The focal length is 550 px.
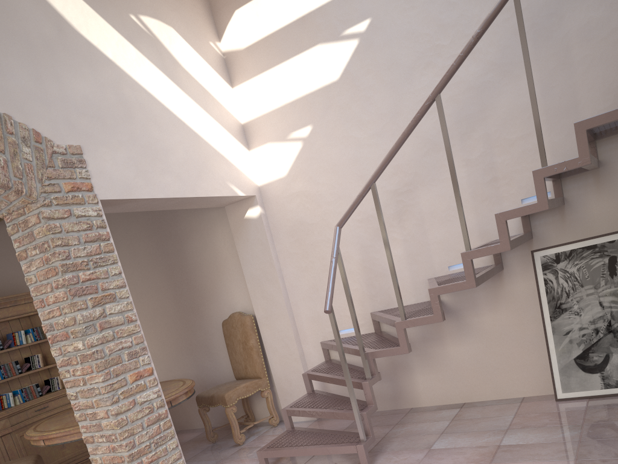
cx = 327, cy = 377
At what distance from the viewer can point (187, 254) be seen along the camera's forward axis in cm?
579

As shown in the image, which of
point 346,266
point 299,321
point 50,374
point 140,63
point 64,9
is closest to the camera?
point 64,9

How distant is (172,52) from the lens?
14.3 ft

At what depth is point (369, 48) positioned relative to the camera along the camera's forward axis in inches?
170

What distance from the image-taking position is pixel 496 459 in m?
3.51

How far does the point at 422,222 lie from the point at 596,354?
171 cm

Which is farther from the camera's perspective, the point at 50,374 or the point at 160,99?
the point at 50,374

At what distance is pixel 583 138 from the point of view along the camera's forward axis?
306 cm

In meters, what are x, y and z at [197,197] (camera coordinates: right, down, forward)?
(-1.05, -1.46, 4.41)

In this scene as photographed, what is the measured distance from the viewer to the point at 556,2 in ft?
12.1

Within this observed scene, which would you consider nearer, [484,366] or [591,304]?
[591,304]

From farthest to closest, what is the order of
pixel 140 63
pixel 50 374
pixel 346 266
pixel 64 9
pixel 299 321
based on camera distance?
pixel 50 374, pixel 299 321, pixel 346 266, pixel 140 63, pixel 64 9

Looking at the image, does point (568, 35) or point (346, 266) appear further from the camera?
point (346, 266)

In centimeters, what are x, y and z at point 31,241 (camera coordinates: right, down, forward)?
(-182, -84, 335)

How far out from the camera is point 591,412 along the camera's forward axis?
3.88 meters

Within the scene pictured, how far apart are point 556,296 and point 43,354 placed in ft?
17.5

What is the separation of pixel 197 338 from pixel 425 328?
8.64ft

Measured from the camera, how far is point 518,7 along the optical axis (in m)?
3.03

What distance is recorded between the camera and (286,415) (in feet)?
15.2

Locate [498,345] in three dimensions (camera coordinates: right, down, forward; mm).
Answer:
(1422, -269, 4541)

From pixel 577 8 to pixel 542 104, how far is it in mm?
589

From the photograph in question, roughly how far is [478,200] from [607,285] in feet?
3.79

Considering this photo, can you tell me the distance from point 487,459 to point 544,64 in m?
2.77
